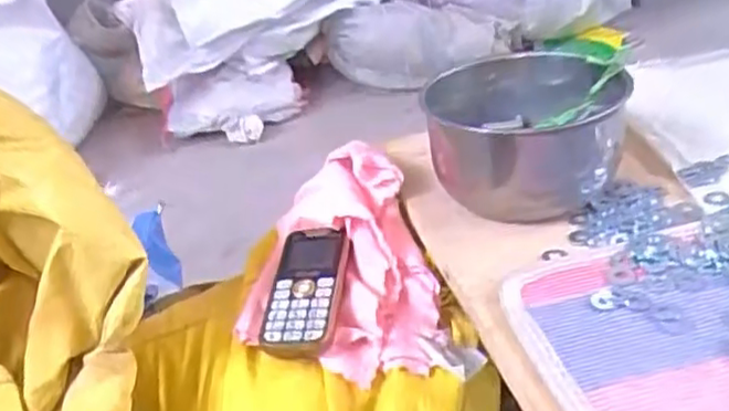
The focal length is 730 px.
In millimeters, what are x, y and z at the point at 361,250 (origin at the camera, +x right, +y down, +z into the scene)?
(-2, 37, 607)

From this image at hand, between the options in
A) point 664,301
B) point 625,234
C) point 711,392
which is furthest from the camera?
point 625,234

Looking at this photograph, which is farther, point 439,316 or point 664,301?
point 439,316

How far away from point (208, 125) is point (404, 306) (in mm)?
1278

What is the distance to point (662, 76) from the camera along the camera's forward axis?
811 mm

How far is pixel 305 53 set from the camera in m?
2.028

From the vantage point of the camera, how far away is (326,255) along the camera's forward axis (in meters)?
0.615

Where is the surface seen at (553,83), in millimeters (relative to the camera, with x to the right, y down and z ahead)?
(192, -124, 744)

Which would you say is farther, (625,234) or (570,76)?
(570,76)

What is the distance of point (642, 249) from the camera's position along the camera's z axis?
0.530m

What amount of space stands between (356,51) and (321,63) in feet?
0.438

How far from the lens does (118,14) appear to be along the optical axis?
71.37 inches

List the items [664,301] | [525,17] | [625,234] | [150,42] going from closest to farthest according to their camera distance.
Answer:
[664,301] → [625,234] → [150,42] → [525,17]

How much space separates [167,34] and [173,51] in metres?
0.042

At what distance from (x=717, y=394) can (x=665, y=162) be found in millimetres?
277

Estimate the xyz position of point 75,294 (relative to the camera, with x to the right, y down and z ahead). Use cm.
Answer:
(-21.1, 6.5, 53.6)

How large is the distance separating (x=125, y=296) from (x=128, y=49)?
4.595 ft

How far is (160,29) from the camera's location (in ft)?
5.936

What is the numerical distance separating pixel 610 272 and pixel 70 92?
1.522m

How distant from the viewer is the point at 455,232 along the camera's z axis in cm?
59.1

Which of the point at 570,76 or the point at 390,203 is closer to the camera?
the point at 390,203

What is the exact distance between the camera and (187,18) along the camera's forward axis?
5.691ft

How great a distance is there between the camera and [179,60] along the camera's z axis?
1.796m
